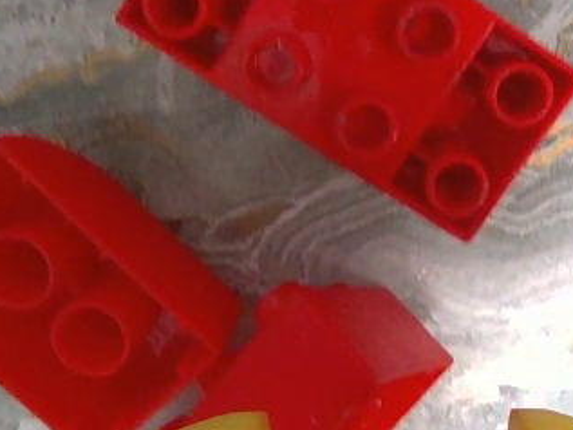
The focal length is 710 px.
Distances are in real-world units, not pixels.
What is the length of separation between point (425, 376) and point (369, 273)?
2.4cm

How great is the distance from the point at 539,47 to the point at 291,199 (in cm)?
5.2

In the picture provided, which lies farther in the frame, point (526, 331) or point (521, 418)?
point (526, 331)

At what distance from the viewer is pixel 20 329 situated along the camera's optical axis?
121 millimetres

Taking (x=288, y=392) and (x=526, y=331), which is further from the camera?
(x=526, y=331)

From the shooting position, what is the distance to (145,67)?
12.8 centimetres

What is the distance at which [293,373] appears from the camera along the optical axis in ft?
0.35

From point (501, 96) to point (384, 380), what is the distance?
45mm

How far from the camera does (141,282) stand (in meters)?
0.11

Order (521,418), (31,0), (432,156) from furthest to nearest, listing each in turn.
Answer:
1. (31,0)
2. (432,156)
3. (521,418)

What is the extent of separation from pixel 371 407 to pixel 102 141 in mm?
67

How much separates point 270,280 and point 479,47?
59mm

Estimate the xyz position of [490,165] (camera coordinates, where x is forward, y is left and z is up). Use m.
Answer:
(0.106, -0.031, 0.008)

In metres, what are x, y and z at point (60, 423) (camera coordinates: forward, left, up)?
(0.123, 0.037, -0.034)

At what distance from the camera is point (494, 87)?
9.7cm

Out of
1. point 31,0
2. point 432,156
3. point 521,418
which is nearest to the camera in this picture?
point 521,418

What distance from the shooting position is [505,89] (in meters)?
0.10

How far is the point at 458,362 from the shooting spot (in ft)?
0.44

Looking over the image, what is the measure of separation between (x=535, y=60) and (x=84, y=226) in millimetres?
72

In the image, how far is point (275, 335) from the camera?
4.23 inches

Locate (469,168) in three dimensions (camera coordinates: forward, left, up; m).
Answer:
(0.105, -0.028, 0.007)

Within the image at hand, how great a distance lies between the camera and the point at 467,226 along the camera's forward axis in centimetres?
10.8
